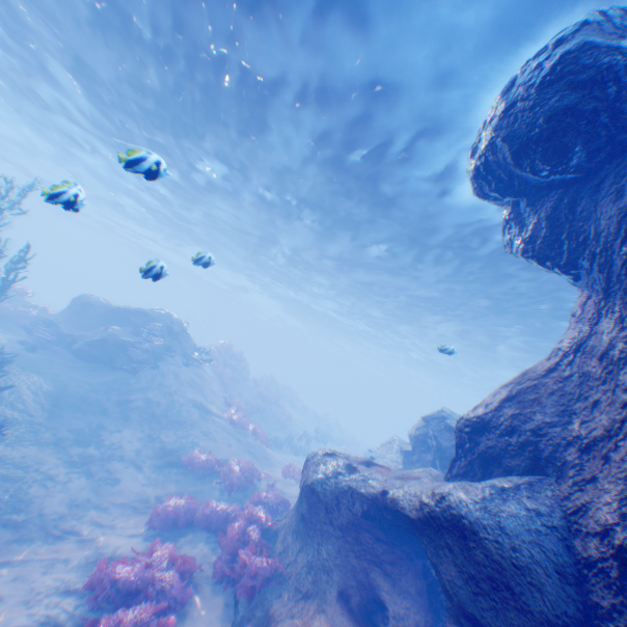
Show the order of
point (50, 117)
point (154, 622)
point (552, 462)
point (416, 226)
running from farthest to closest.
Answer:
point (50, 117)
point (416, 226)
point (154, 622)
point (552, 462)

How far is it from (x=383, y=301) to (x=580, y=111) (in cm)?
2347

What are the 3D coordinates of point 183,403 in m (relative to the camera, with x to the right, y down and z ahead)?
(-6.32, 4.32, 15.98)

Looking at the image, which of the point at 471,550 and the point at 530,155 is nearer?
the point at 471,550

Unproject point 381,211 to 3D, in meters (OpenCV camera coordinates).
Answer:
(3.16, -4.80, 15.54)

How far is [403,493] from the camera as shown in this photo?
6.44 m

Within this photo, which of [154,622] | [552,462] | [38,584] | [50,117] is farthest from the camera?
[50,117]

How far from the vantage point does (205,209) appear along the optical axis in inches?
963

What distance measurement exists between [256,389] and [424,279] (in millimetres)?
16008

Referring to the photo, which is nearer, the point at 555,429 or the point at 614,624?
the point at 614,624

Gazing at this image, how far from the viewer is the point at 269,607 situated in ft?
22.7

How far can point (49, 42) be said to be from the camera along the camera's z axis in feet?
44.3

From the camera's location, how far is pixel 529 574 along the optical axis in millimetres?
4205

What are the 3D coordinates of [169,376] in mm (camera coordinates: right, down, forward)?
(-7413, 3211, 16956)

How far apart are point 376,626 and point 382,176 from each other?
43.9 ft

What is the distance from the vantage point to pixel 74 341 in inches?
654

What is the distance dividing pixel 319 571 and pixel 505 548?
4.46 m

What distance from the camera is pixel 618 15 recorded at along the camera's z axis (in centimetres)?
474

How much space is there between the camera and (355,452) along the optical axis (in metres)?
31.9

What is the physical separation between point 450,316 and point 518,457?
20400 millimetres

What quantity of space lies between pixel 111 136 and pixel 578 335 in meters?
24.1

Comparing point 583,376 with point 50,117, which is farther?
point 50,117

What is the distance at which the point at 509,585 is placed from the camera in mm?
4341
